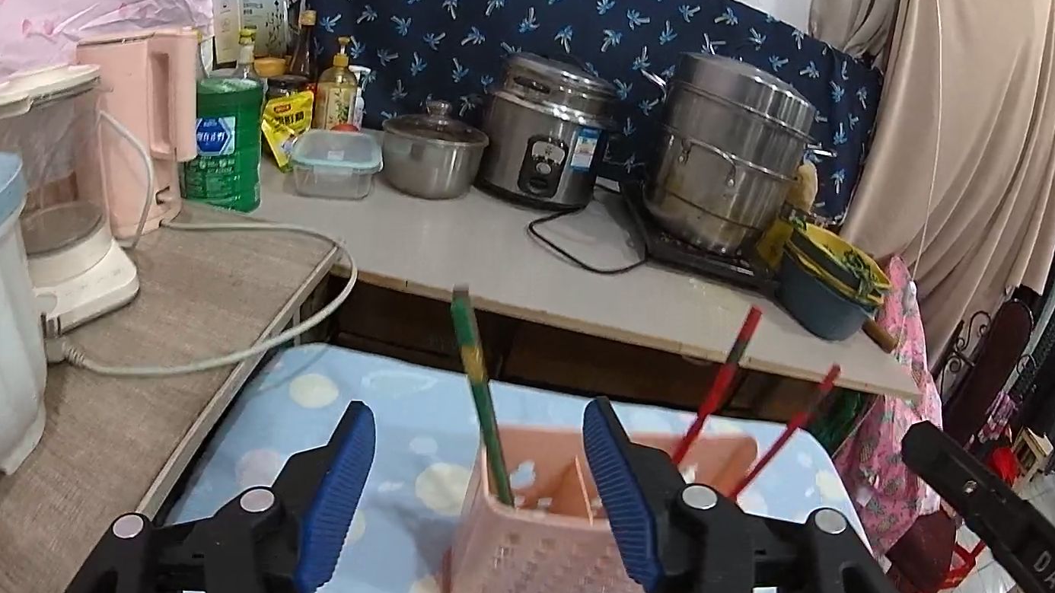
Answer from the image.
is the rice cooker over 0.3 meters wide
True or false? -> False.
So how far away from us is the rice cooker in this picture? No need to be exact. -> 0.75 meters.
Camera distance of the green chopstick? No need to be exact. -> 0.21 meters.
